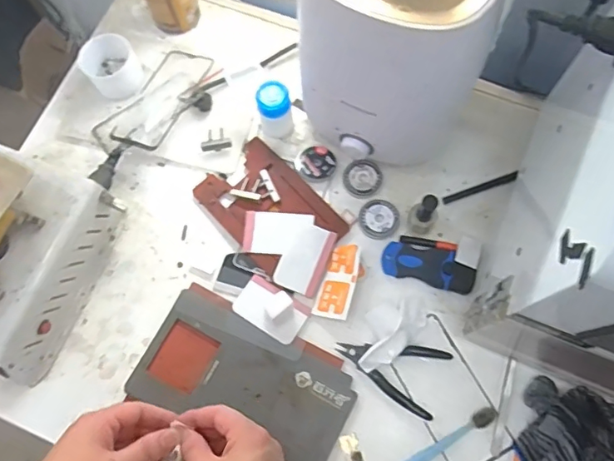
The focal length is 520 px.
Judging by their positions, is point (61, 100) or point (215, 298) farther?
point (61, 100)

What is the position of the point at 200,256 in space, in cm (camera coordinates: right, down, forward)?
(-12.6, 3.1, 61.7)

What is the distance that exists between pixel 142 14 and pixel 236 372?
19.45 inches

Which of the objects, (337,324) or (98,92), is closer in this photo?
(337,324)

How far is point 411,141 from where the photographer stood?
1.912ft

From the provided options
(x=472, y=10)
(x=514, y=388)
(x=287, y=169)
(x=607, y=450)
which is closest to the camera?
(x=472, y=10)

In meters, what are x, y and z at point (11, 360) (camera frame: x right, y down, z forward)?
(-0.303, 0.134, 0.535)

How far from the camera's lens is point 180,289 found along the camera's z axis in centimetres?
60.6

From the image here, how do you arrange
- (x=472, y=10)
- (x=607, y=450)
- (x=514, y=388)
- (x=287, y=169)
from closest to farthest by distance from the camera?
(x=472, y=10) → (x=607, y=450) → (x=514, y=388) → (x=287, y=169)

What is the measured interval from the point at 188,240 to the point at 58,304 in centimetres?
15.8

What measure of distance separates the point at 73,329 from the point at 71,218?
0.441ft

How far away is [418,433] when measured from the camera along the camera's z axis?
54.9 cm

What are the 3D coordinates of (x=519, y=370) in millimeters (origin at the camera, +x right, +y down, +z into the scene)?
(228, 150, 559)

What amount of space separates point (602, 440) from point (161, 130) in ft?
1.88

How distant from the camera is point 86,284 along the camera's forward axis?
608 mm

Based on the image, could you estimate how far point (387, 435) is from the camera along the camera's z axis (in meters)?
0.55

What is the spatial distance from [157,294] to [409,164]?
13.21 inches

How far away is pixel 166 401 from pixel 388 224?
31.7 cm

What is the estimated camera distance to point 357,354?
570mm

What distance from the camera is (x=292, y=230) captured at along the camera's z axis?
0.60m

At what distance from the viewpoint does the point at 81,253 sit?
0.58 meters

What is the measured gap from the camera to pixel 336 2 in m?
0.42
